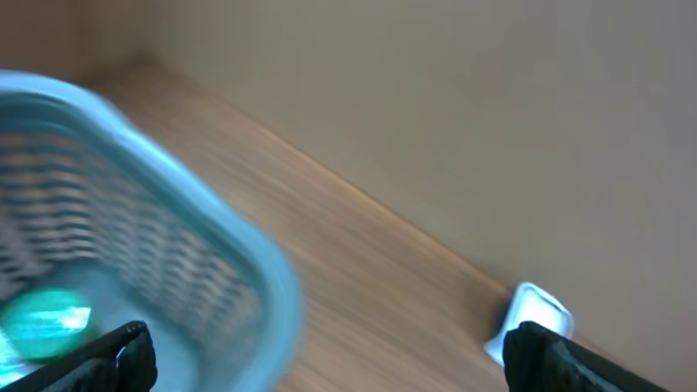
| distance from fingertips to the green packet at column 43, row 320 | 38.7 centimetres |
